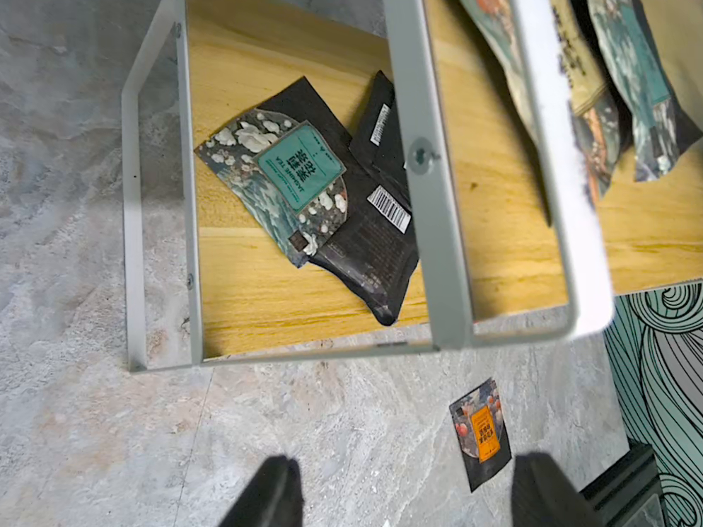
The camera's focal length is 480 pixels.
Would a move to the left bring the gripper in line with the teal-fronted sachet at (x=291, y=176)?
yes

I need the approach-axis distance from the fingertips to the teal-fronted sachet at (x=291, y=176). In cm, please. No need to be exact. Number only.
18

